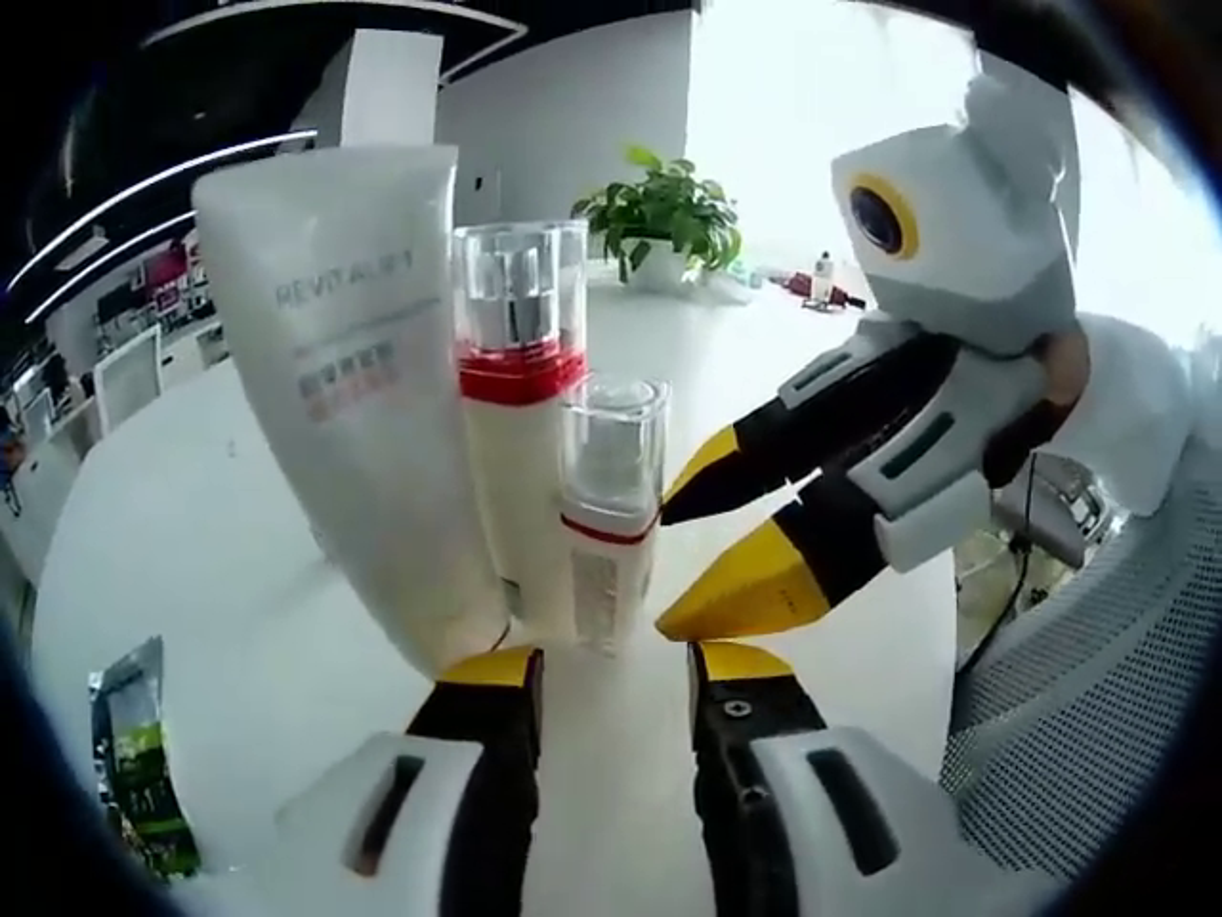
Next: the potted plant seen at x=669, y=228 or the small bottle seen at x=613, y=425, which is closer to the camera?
small bottle
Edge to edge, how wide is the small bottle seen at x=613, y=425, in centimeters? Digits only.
3.0
